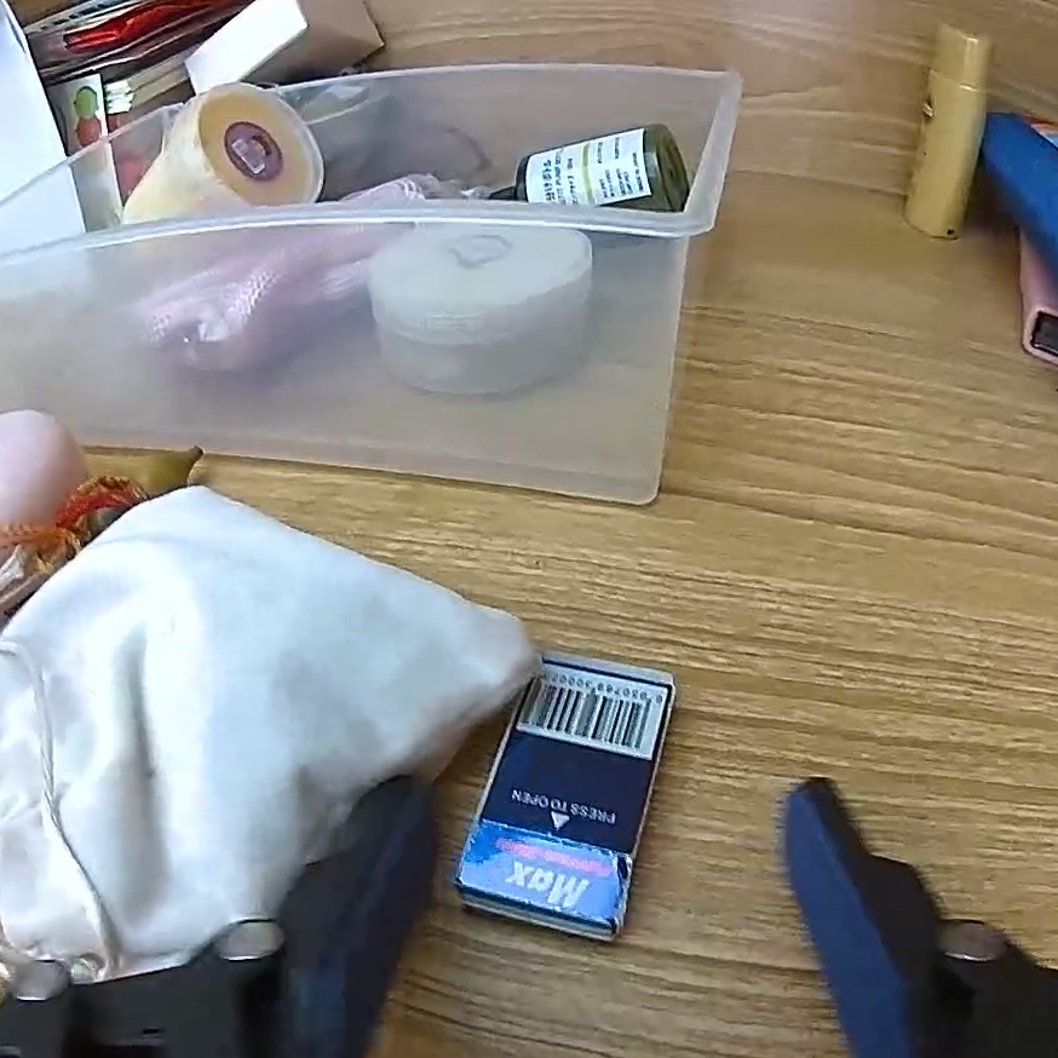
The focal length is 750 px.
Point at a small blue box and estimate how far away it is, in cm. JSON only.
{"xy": [574, 794], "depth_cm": 11.8}
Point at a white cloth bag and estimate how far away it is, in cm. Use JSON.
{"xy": [218, 702], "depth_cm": 10.0}
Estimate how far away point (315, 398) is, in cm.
16.2
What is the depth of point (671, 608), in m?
0.15
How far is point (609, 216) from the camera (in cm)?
11.2
